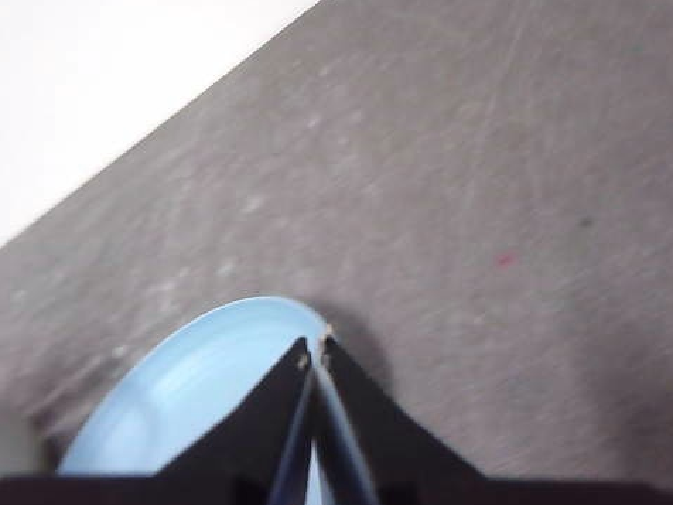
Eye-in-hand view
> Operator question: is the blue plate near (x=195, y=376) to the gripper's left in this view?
yes
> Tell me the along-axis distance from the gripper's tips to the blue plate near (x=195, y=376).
19.5 centimeters
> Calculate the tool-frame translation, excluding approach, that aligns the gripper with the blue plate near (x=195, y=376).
6.8 centimeters to the left, 13.8 centimeters down
